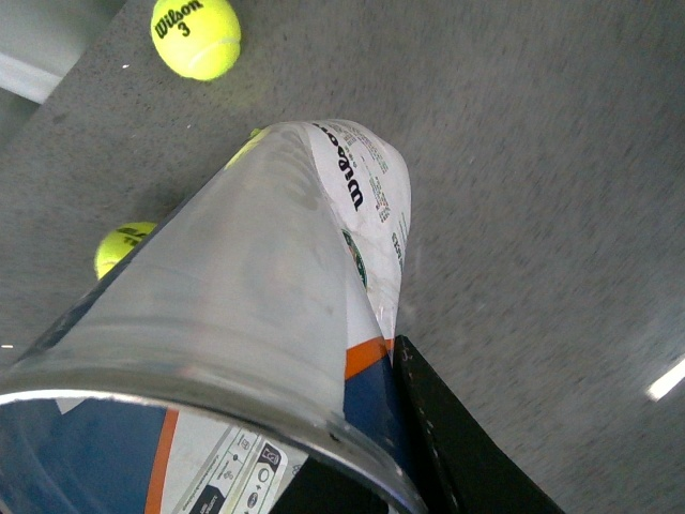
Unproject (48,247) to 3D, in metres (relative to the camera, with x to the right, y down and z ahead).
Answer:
(-0.280, -0.015, 0.404)

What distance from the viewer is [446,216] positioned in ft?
1.078

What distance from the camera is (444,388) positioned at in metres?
0.078

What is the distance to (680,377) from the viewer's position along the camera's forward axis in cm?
29.0

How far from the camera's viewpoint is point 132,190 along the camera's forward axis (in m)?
0.386

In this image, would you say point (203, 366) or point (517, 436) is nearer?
point (203, 366)

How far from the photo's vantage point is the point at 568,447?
0.303 metres

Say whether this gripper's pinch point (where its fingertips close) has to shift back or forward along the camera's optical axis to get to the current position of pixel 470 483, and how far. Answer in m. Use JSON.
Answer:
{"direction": "back", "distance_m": 0.042}

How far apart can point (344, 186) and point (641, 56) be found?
291 millimetres

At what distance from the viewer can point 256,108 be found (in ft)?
1.196

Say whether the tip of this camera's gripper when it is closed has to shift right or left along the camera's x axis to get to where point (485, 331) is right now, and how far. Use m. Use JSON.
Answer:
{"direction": "right", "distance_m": 0.098}

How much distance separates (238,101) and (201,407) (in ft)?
1.161

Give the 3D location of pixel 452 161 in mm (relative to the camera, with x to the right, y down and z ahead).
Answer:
(85, -79, 329)

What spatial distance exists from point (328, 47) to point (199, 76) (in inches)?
4.25

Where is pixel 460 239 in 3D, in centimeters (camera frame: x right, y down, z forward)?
(9.0, -1.8, 32.5)

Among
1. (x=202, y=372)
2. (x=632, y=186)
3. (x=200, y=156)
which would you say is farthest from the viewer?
(x=200, y=156)

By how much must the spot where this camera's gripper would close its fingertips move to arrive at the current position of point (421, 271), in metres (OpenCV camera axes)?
(0.052, -0.015, 0.229)

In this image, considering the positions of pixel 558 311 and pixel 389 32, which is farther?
pixel 389 32

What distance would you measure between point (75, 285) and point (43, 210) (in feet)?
0.269

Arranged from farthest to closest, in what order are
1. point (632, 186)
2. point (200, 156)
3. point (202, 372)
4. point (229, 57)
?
point (200, 156), point (229, 57), point (632, 186), point (202, 372)

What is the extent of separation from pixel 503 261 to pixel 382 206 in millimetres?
184

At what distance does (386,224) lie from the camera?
0.168 meters

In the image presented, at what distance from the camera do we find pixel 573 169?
0.310m

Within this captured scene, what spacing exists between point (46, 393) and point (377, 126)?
317 mm

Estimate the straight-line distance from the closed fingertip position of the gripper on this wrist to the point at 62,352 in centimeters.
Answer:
6.4

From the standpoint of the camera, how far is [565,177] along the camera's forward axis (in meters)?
0.311

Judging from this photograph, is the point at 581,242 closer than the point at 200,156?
Yes
